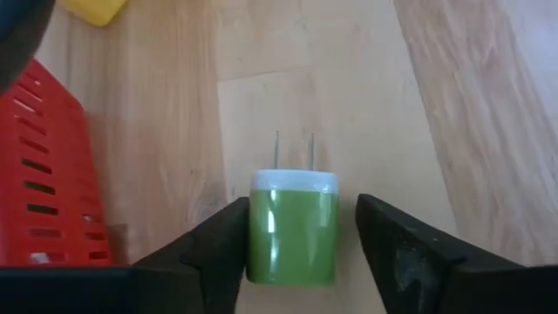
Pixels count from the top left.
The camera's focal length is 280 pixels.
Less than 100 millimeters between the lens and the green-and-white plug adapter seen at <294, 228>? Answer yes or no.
Yes.

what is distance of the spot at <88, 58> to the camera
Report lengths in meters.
It's roughly 0.142 meters from the lens.

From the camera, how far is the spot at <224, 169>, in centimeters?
It's roughly 12.1 centimeters from the lens.

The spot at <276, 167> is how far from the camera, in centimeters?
Roughly 11.9 centimeters from the viewpoint.

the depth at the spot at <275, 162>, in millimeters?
Roughly 119 millimeters from the viewpoint.

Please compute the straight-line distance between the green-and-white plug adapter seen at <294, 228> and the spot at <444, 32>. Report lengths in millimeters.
That's roughly 113 millimeters.

